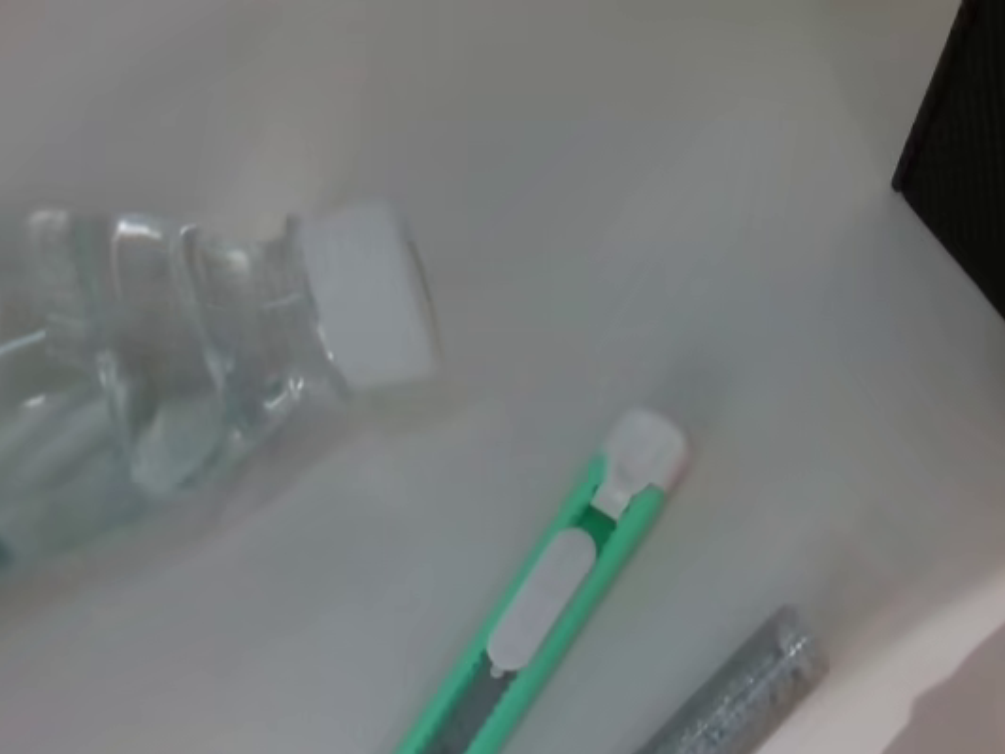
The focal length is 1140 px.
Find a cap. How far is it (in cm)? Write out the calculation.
Location: (372, 344)
Edges: (347, 208), (392, 384)
Apparent size = √((392 − 347)² + (384 − 208)²) = 182 px
Actual size ≈ 4.0 cm
Distance = focal length × actual size / apparent size = 1140 × 4.0 / 182 = 25.1 cm
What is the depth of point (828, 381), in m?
0.229
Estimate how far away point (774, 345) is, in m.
0.232
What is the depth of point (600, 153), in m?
0.245
